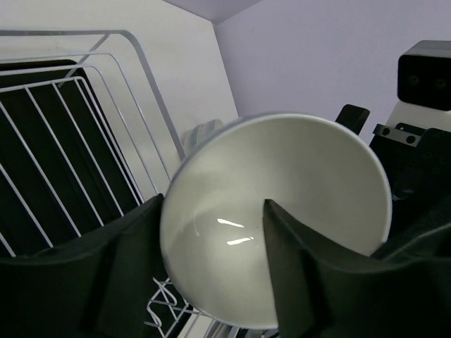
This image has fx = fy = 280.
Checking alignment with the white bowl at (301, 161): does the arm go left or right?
For alignment with the white bowl at (301, 161), the direction of travel is right.

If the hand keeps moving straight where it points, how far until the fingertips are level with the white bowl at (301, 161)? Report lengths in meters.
The forward distance from the fingertips along the tool axis to the white bowl at (301, 161) is 0.012 m.

